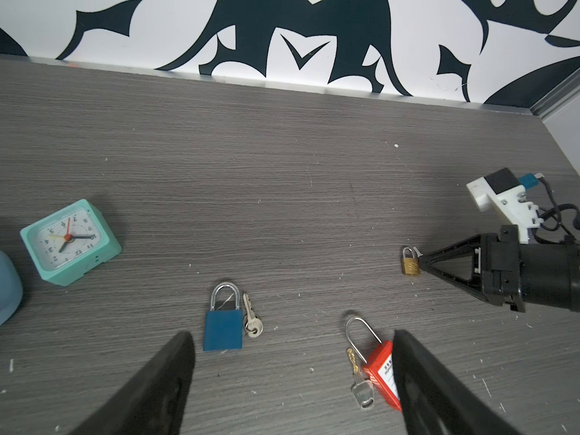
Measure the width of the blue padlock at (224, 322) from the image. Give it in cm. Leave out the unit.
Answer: 3.7
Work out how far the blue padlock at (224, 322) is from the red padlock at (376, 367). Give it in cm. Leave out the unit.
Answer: 16.2
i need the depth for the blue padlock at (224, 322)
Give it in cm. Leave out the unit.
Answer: 24.9
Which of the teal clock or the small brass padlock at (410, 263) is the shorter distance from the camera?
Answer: teal clock
